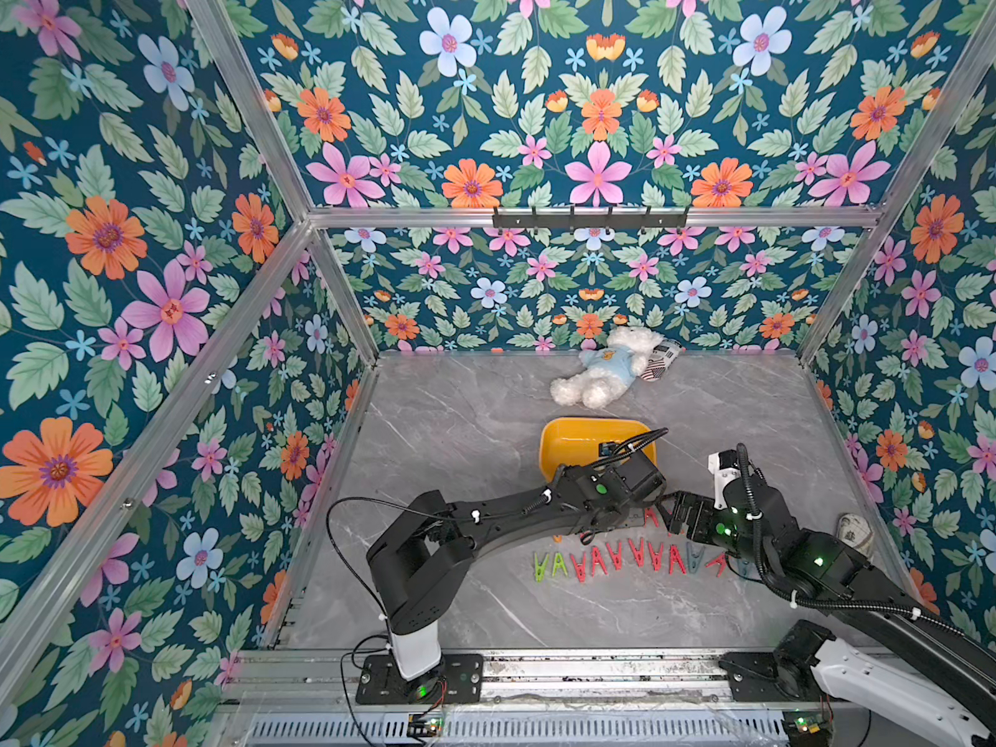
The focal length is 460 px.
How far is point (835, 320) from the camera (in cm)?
114.3
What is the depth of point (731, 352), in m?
1.265
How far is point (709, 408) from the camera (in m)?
1.117
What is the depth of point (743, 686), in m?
0.741
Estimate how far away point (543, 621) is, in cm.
81.6
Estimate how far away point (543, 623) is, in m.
0.815
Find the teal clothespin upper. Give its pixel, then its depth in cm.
(694, 559), 86.9 cm
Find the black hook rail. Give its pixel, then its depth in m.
(533, 220), 0.937 m
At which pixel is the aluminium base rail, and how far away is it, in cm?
(556, 676), 76.4 cm
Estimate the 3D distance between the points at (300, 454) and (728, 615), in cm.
91.2
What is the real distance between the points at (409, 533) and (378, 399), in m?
0.751
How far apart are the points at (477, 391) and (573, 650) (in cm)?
62.9
